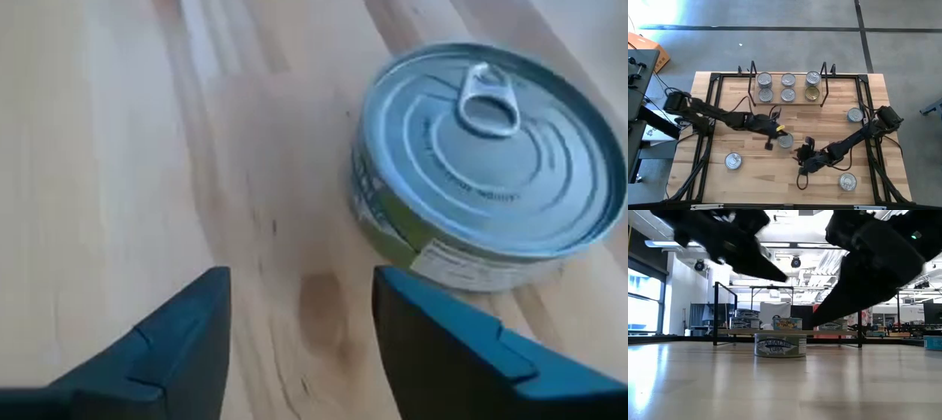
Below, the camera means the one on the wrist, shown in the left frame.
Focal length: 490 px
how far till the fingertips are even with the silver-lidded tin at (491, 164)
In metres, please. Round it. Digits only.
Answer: 0.05
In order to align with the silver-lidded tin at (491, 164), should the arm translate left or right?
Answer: right
